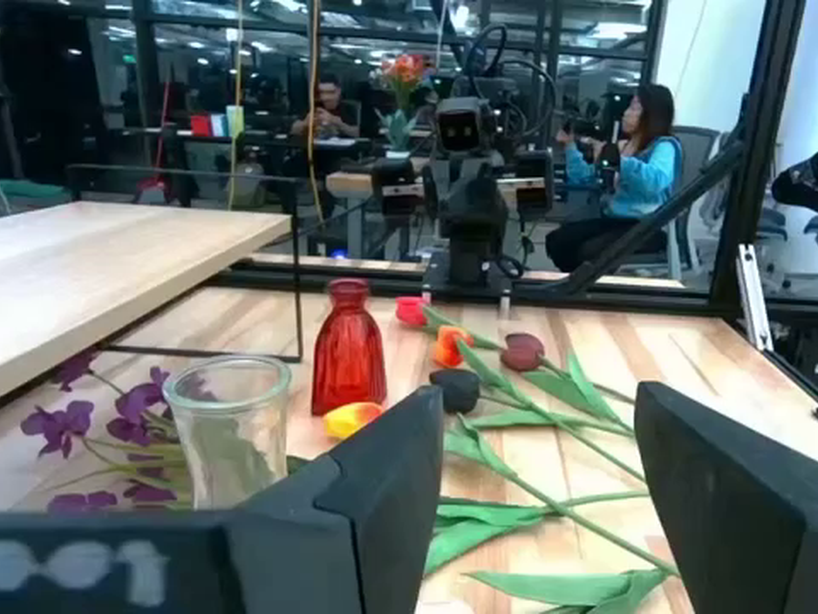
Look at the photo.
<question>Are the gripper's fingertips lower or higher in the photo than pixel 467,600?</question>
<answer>higher</answer>
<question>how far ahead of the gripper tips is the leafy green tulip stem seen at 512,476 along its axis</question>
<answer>231 millimetres</answer>
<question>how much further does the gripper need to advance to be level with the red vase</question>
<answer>308 millimetres</answer>
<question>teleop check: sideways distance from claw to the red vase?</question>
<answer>128 millimetres to the left</answer>
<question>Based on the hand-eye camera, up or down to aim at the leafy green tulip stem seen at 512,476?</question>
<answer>down</answer>
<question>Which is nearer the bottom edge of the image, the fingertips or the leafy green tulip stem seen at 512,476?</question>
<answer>the leafy green tulip stem seen at 512,476</answer>
